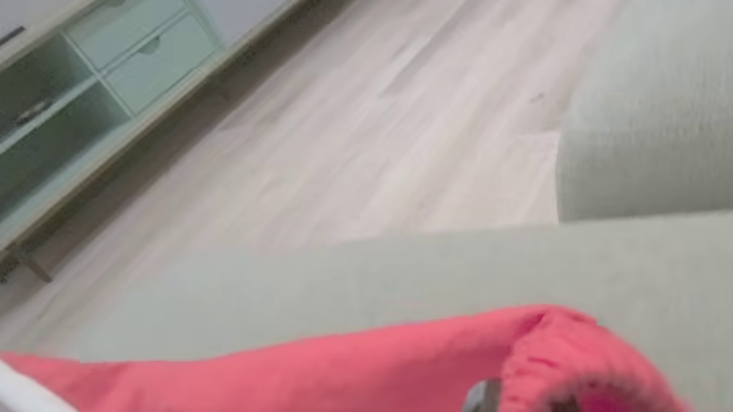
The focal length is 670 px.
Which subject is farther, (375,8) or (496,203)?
(375,8)

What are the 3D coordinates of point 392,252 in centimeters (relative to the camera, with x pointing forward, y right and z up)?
(47.7, 1.8, -3.2)

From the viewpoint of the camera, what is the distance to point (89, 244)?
2.17 meters

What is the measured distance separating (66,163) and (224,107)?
25.11 inches

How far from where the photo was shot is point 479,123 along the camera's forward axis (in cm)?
150.9

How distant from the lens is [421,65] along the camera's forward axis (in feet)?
6.60

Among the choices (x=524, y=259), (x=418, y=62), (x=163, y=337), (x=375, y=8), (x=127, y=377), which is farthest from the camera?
(x=375, y=8)

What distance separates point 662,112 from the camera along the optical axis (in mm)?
511

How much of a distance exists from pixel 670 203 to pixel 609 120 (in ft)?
0.29

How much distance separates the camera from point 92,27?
2253 millimetres

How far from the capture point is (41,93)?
87.20 inches

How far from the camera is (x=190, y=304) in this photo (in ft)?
1.86

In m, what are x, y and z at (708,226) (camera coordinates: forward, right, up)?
(0.329, 0.178, -0.007)

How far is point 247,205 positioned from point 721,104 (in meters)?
1.43

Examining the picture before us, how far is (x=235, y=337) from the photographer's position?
0.47 m

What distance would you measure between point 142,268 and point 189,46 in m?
0.93

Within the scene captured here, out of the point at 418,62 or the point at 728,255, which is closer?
the point at 728,255

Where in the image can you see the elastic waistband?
(577, 374)
